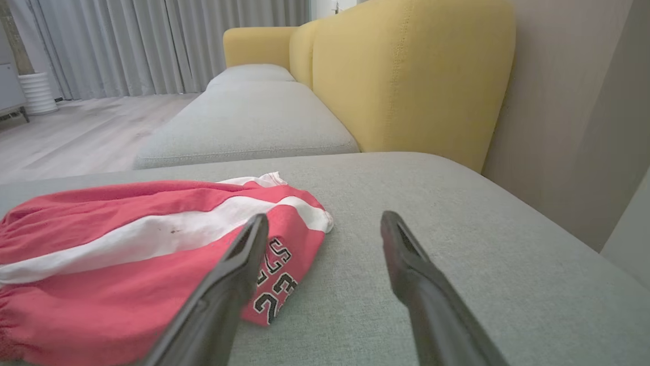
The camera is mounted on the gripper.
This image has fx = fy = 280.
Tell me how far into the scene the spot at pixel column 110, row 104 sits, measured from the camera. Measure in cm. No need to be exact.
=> Around 283 cm
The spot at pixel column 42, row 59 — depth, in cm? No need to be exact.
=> Around 286 cm
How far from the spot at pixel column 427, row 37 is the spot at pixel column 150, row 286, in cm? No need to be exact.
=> Around 63 cm
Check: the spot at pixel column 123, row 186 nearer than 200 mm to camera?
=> No
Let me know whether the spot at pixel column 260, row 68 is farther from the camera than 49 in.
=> Yes
